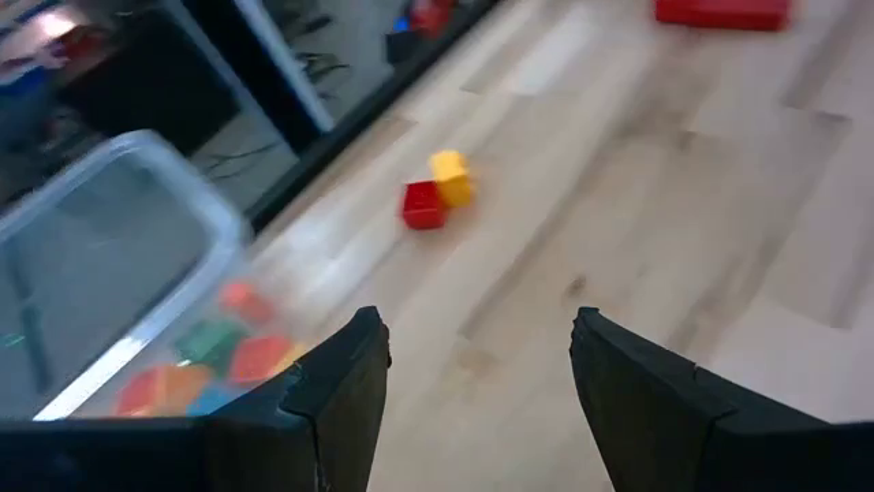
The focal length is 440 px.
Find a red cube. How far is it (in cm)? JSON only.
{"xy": [424, 211], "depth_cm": 33.6}
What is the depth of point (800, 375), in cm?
21.7
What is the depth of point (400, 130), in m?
0.443
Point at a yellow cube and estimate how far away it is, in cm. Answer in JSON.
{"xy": [447, 163], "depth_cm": 34.3}
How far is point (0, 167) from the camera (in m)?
2.279
